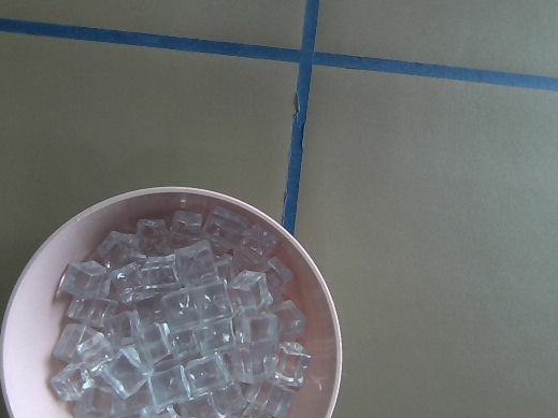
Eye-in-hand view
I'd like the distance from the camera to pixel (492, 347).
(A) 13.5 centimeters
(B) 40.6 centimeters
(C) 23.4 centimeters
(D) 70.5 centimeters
B
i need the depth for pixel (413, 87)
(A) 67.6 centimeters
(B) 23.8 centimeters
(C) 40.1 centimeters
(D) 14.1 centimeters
C
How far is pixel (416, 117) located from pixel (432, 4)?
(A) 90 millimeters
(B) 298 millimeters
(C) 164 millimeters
A
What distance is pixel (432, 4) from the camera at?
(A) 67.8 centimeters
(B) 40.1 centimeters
B
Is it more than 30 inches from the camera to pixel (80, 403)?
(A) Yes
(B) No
B
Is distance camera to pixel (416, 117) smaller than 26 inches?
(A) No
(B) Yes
B
